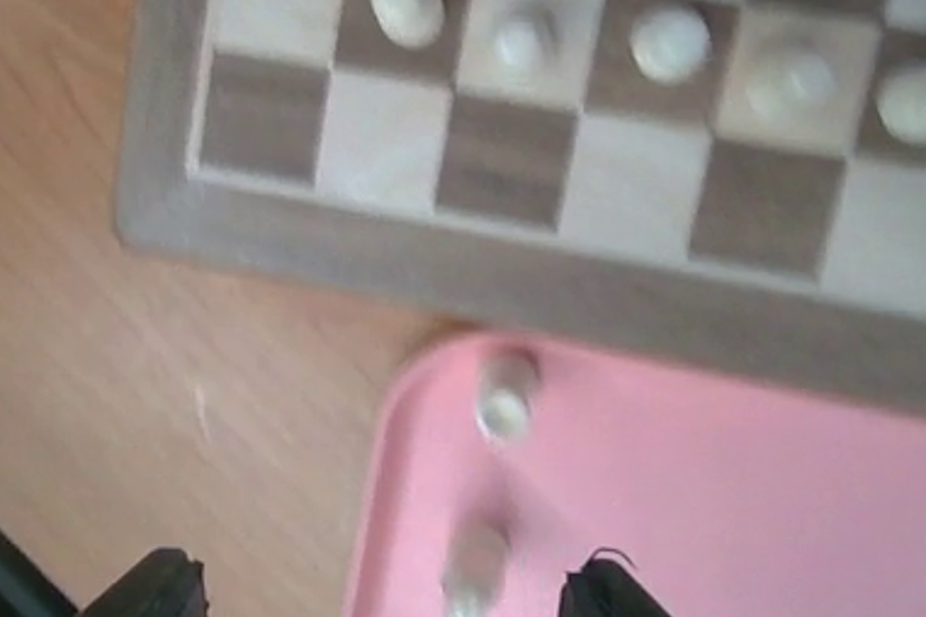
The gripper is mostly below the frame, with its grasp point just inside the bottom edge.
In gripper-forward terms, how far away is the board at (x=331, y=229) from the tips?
15.0 centimetres
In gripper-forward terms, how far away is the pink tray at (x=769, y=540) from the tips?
12.8 centimetres
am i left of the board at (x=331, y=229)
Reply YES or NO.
NO
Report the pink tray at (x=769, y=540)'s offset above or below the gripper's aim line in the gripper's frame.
10.4 centimetres down
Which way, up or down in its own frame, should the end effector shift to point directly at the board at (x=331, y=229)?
down
